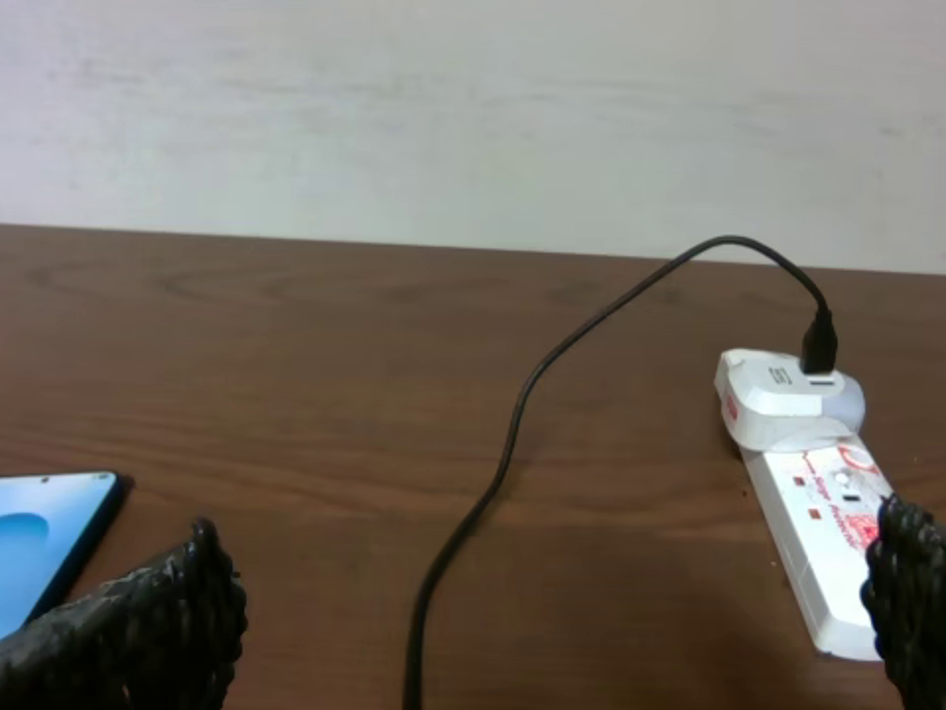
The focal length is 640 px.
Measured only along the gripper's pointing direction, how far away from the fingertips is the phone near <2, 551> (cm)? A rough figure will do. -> 15 cm.
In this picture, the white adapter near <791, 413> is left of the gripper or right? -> Right.
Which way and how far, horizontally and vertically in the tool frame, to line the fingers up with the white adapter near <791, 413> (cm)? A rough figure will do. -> Right: 13 cm, then down: 9 cm.
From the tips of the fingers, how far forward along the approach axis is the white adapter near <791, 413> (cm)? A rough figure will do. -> 21 cm.
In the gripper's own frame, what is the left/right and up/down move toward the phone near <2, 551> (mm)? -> Left: 242 mm, then down: 129 mm.
